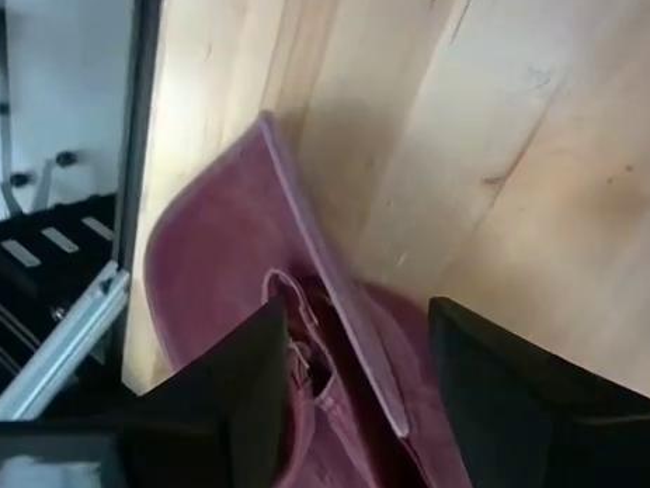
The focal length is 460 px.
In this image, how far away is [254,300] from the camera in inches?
8.57

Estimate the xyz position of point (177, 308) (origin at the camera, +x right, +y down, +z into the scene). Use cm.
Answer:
(-7.5, 3.3, 23.3)

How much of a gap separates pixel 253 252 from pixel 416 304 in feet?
0.25

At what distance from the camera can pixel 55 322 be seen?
1.163ft

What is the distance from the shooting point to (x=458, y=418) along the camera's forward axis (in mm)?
95

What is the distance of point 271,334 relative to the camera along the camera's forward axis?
0.282ft

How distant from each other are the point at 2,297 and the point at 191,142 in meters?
0.26

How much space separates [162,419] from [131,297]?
0.27 metres

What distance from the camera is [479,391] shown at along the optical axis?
0.08m

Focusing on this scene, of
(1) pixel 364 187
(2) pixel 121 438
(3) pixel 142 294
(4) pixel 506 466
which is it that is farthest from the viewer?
(3) pixel 142 294

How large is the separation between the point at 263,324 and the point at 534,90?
4.91 inches

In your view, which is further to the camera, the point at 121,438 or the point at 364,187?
the point at 364,187

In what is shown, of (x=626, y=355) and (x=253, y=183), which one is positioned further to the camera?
(x=253, y=183)

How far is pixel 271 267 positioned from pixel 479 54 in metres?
0.12

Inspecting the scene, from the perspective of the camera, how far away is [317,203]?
211 mm

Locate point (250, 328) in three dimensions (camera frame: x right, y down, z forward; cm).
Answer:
(-1.4, 1.6, 8.8)

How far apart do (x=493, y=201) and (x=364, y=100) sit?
65 millimetres

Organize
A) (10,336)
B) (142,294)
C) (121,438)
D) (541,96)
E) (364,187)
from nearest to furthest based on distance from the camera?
1. (121,438)
2. (541,96)
3. (364,187)
4. (142,294)
5. (10,336)

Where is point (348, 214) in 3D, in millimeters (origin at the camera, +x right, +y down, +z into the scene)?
(11, -13, 205)

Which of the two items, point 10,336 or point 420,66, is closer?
point 420,66

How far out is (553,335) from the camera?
0.18 m

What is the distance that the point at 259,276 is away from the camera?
21.2cm

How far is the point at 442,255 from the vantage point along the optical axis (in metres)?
0.19
